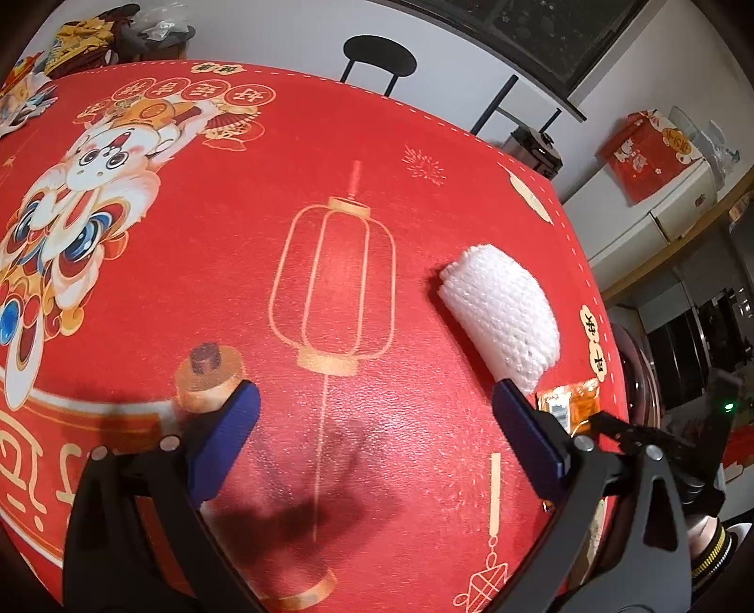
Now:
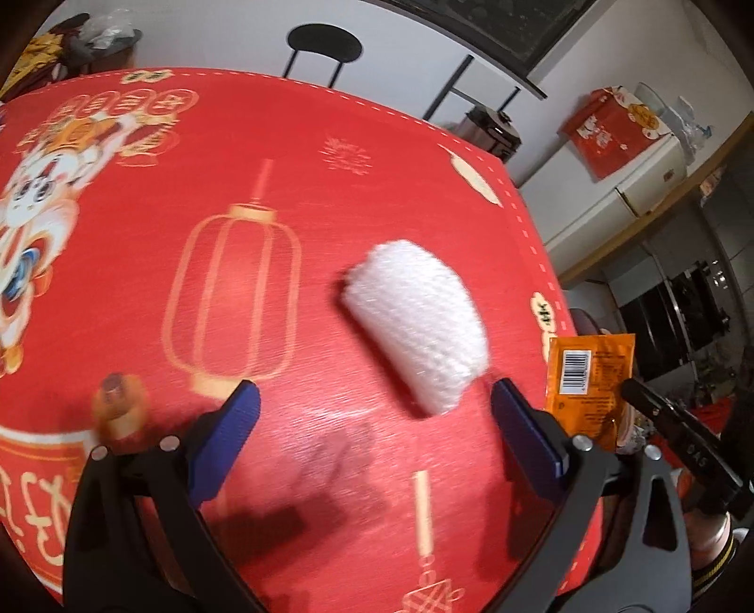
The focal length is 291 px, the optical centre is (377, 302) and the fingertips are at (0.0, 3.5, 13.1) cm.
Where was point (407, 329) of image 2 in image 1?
[497, 320]
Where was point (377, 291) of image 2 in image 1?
[472, 285]
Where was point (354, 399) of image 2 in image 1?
[446, 382]
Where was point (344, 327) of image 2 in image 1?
[437, 317]
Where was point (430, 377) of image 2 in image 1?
[515, 363]
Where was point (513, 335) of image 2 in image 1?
[567, 340]
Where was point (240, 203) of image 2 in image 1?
[338, 197]
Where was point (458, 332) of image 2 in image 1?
[538, 325]
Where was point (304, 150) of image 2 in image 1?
[386, 156]
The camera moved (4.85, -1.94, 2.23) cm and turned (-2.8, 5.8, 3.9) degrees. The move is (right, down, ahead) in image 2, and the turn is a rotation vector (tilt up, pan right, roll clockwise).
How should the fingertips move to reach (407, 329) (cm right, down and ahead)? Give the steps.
Same point in image 1: (497, 320)
Lens distortion: too large to triangulate
Depth ≈ 18.4 cm
Right of the camera = (x - centre x) * depth / focal length = (407 - 377) * 18.4 / 291 = 1.9 cm
Down from the camera = (y - centre y) * depth / focal length = (329 - 302) * 18.4 / 291 = 1.7 cm
From the fingertips = (right, down, depth) - fingertips = (1.9, 1.7, 18.4) - (0.0, 3.5, 13.1) = (1.9, -1.8, 5.3) cm
Between the fingers? no
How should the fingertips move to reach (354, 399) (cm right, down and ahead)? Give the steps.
Same point in image 1: (446, 382)
Lens distortion: small
With the camera's turn undone = (446, 382) rotated by (2.8, -5.8, -3.9) degrees = (420, 362)
Shift in x = 420 - 354 = 66 px
Pixels from centre = 420 - 377 = 43 px
Depth = (focal length * move right - pixels from centre * move ahead) / shift = (291 * 4.85 - 43 * 2.23) / 66 = (1411.35 - 95.89) / 66 = 1315.46 / 66 = 19.9 cm
Right of the camera ≈ -1.6 cm
Down from the camera ≈ 6.8 cm
From the fingertips = (right, down, depth) - fingertips = (-1.6, 6.8, 19.9) - (0.0, 3.5, 13.1) = (-1.6, 3.3, 6.8) cm
Between the fingers? no
